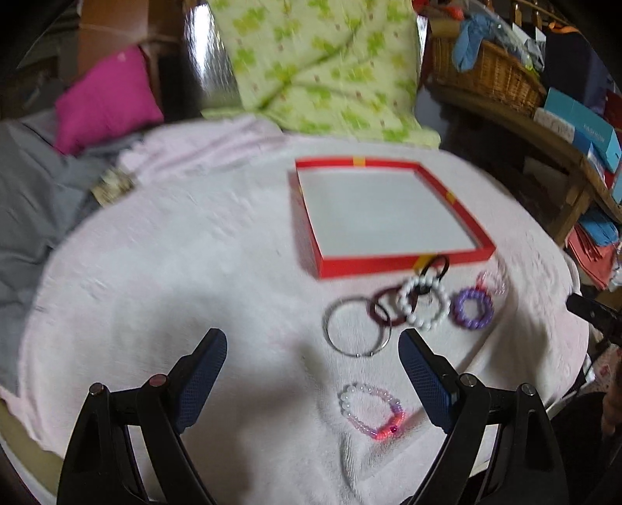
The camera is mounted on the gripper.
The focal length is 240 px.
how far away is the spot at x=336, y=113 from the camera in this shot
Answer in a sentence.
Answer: I'd estimate 69.6 centimeters.
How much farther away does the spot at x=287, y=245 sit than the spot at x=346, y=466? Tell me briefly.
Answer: Something like 15.9 centimeters.
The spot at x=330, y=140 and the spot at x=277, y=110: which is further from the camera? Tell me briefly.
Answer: The spot at x=277, y=110.
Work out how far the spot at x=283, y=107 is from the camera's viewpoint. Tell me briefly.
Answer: Looks like 71.8 centimeters.
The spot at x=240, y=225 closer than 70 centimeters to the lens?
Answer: Yes.
